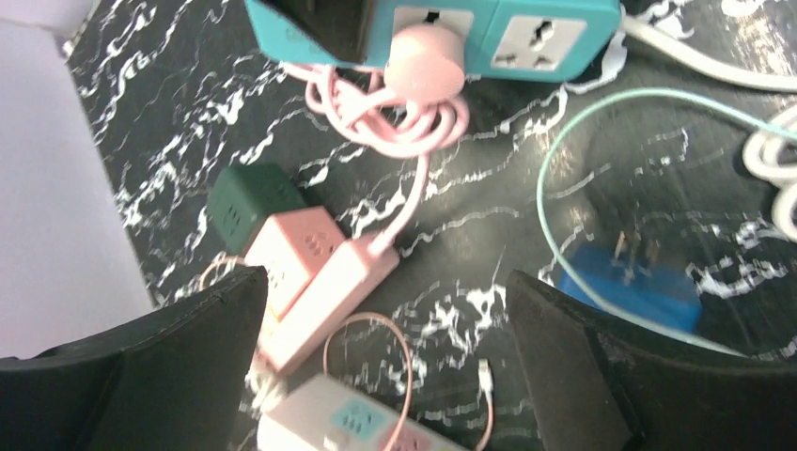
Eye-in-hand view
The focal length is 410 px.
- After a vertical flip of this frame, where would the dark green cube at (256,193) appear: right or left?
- left
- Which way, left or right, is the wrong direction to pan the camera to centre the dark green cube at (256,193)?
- right
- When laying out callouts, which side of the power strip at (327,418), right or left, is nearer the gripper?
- right
